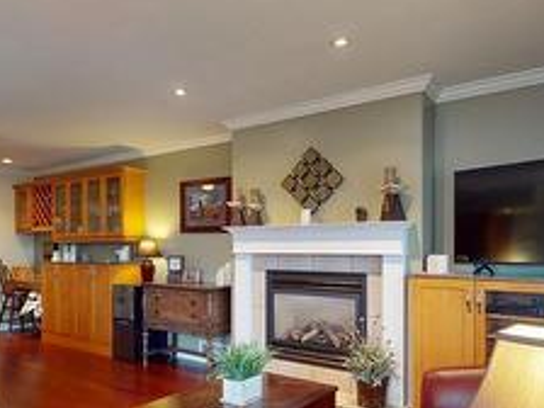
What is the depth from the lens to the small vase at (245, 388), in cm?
202.0
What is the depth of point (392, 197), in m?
3.193
